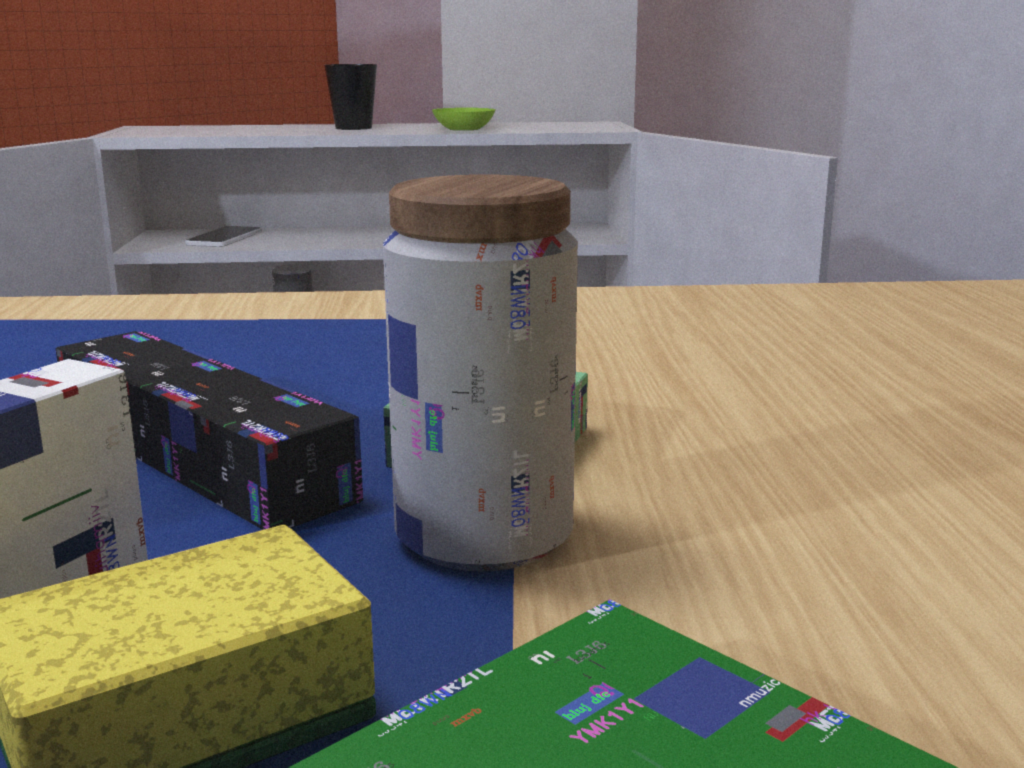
Query: what depth is the spot at (517,762) at
Answer in centimetres.
Result: 25.0 cm.
Query: From the camera, how far is the spot at (247,708)? Answer in centimetres.
Result: 28.2 cm.
Query: How far does the jar at (481,367) lie from the point of view of this shot? Answer in centimetres.
Result: 36.1 cm.
Query: What's the 3D distance the box at (232,432) to the spot at (517,762)? Answer in centimetres.
Result: 21.7 cm.
